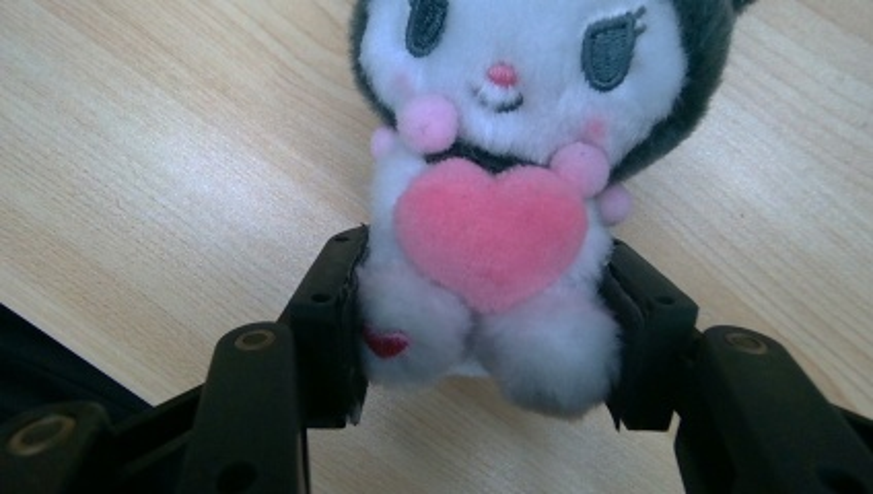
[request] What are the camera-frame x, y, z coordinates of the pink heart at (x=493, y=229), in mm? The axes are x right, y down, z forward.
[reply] (8, -2, 63)
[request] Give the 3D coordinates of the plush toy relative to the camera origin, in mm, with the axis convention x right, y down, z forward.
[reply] (14, -21, 62)
